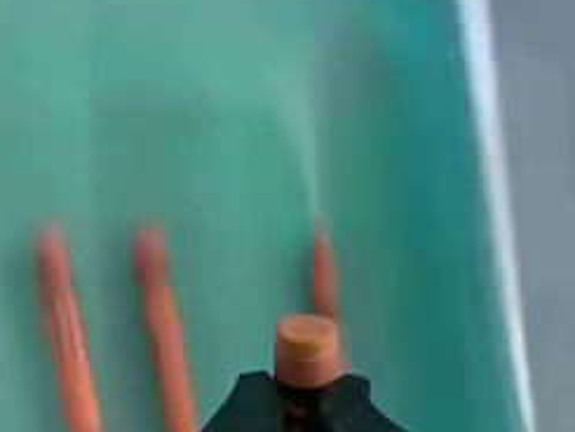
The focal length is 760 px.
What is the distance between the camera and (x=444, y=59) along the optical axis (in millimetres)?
263

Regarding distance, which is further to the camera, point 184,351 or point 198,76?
point 198,76

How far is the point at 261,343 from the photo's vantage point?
0.213m

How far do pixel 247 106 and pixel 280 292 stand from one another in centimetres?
5.5

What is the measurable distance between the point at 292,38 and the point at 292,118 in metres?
0.026

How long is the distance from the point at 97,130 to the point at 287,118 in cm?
5.7

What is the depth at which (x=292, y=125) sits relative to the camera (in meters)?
0.233

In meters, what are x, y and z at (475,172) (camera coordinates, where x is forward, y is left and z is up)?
(0.258, -0.061, 0.014)

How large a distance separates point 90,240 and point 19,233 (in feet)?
0.059

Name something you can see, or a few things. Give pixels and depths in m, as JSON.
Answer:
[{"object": "orange crayon", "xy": [299, 355], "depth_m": 0.099}]

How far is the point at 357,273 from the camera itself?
23.0cm

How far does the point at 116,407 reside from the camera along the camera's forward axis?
0.631 ft

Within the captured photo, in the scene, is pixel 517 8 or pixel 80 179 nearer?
pixel 80 179

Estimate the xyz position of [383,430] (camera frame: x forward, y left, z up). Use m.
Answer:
(0.086, -0.011, -0.025)

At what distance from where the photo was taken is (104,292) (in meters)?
0.198

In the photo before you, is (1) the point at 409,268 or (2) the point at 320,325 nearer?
(2) the point at 320,325

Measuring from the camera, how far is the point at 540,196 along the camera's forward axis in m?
0.491

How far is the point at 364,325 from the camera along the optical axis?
0.746ft
